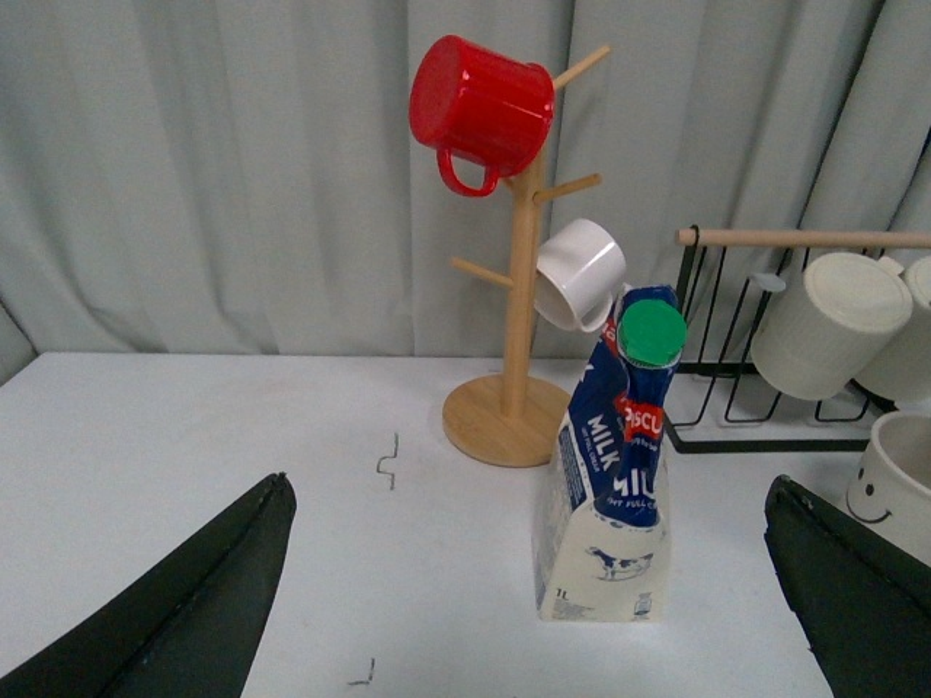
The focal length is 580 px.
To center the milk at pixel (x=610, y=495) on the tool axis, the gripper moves 6.2cm to the right and 13.1cm down.
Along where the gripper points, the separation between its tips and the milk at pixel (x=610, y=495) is 13.5cm.
